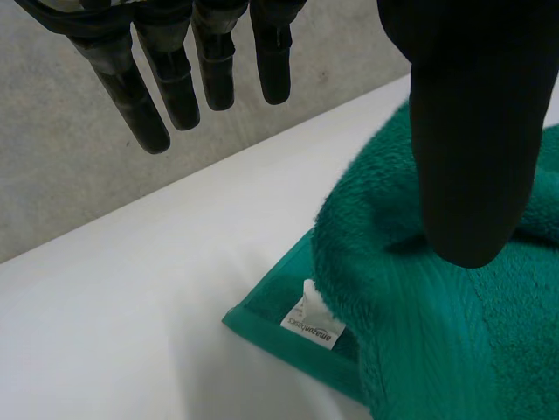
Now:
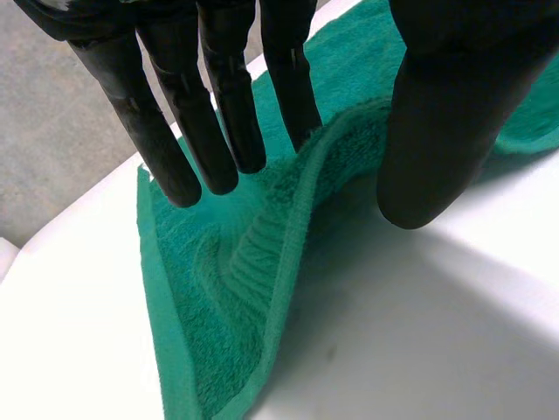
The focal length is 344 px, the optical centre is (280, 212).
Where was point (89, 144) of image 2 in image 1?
[60, 200]
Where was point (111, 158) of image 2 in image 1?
[79, 216]
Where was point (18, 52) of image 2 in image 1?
[16, 108]
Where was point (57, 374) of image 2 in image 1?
out of view
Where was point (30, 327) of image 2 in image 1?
out of view
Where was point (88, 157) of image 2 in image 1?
[56, 211]
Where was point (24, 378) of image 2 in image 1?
out of view
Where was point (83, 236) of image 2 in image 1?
[25, 310]
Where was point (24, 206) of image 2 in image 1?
out of view
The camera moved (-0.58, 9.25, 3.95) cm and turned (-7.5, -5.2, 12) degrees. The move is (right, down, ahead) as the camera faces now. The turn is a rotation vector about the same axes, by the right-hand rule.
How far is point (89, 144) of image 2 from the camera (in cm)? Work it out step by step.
In image 1: (60, 200)
Lens distortion: small
Corrected for the turn = (60, 200) rotated by (7.5, 5.2, -12) degrees = (98, 198)
Disparity in y = 198 − 144 = 54 px
Pixels from centre = 198 − 212 = -14 px
Depth = (focal length × move down − pixels from centre × move ahead) ÷ disparity = (344 × 9.25 − (-14) × 3.95) ÷ 54 = (3182 − (-55.3)) ÷ 54 = 3237.3 ÷ 54 = 60.0 cm
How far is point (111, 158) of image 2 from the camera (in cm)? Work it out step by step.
In image 1: (79, 216)
Lens distortion: small
Corrected for the turn = (79, 216) rotated by (7.5, 5.2, -12) degrees = (119, 209)
Disparity in y = 209 − 158 = 51 px
Pixels from centre = 209 − 212 = -3 px
Depth = (focal length × move down − pixels from centre × move ahead) ÷ disparity = (344 × 9.25 − (-3) × 3.95) ÷ 51 = (3182 − (-11.85)) ÷ 51 = 3193.85 ÷ 51 = 62.6 cm
